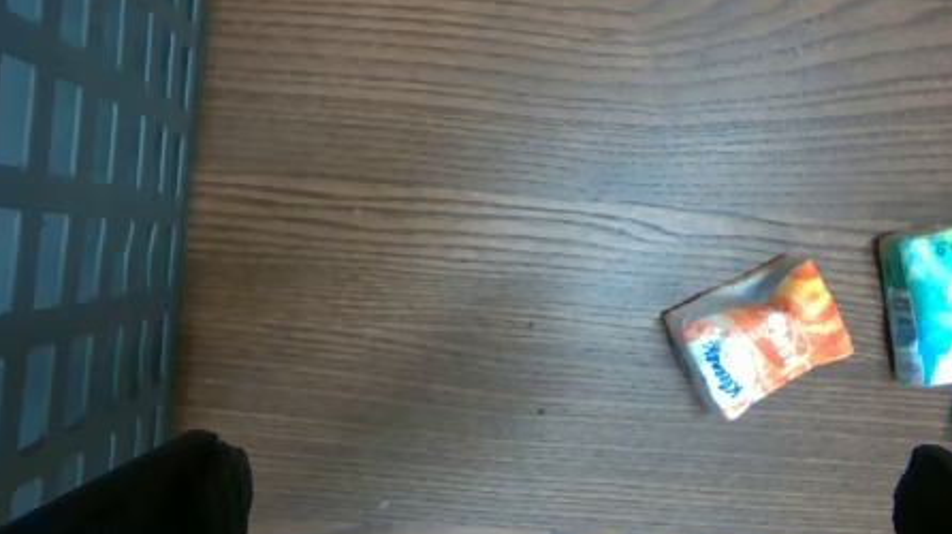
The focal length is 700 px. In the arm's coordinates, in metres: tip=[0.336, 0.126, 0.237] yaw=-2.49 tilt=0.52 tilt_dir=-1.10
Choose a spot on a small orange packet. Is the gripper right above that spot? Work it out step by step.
Small orange packet: pixel (760, 330)
Spot straight below the gripper: (513, 325)
Error right in the image ≈ 0.113 m
Error up in the image ≈ 0.001 m
Image right, in the arm's axes = (cos(yaw), sin(yaw)) = (cos(-2.49), sin(-2.49)) = (-0.795, -0.606)
Image up, in the arm's axes = (-sin(yaw), cos(yaw)) = (0.606, -0.795)
Move = error right × image right + error up × image up = 0.113 × (-0.795, -0.606) + 0.001 × (0.606, -0.795) = (-0.089, -0.069) m
Goal = tip + move = (0.336, 0.126) + (-0.089, -0.069) = (0.247, 0.057) m
Length of the move = √((-0.089)² + (-0.069)²) = 0.113 m
Lined up (within 0.02 m)? 0.113 ≥ 0.02, so no
